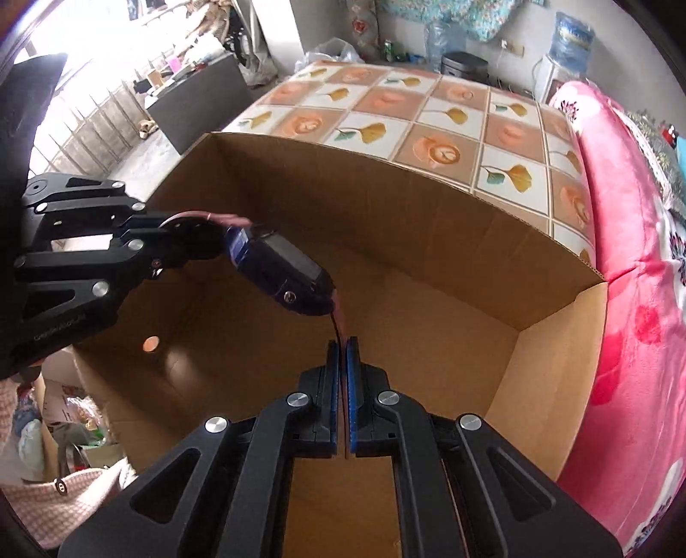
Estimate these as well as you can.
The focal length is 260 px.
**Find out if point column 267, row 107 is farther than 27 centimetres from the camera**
yes

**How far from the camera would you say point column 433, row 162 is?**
27.2 centimetres

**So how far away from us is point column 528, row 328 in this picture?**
16.9 centimetres

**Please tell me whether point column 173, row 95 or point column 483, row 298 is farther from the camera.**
point column 173, row 95

